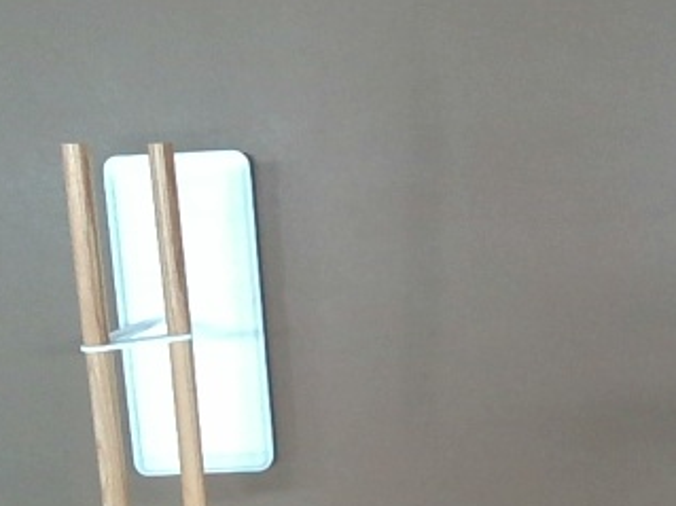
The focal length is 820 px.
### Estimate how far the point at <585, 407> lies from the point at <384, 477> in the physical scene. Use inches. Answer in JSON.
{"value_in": 6.5}

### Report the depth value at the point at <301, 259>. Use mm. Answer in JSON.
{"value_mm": 630}

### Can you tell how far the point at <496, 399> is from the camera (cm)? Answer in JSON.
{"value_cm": 61.4}

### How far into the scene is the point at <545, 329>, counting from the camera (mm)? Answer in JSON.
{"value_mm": 607}

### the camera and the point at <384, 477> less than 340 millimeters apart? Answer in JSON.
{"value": false}

